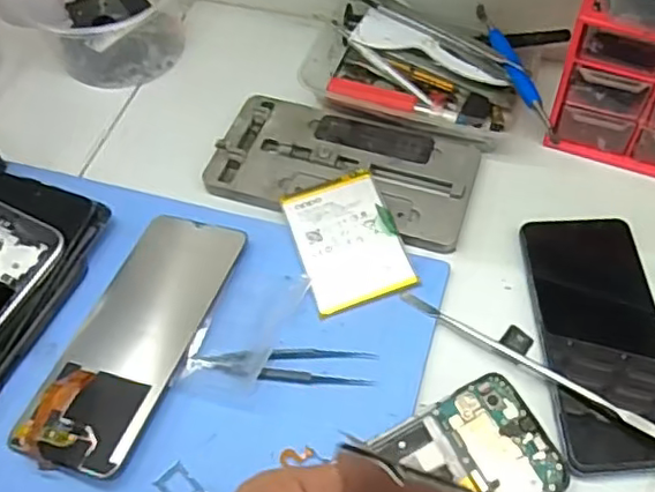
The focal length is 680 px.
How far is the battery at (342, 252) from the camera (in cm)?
43.6
